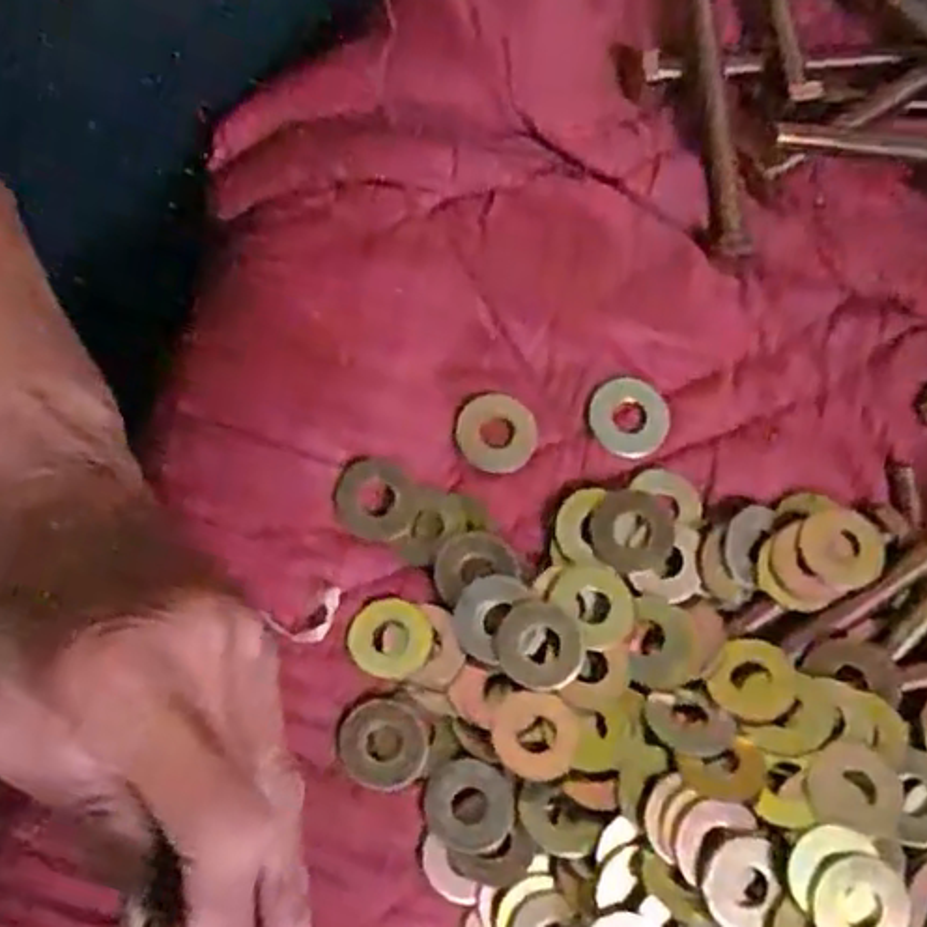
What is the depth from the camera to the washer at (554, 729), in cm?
29.0
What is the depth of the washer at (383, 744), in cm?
29.8
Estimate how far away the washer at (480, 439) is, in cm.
31.9
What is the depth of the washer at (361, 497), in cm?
31.3
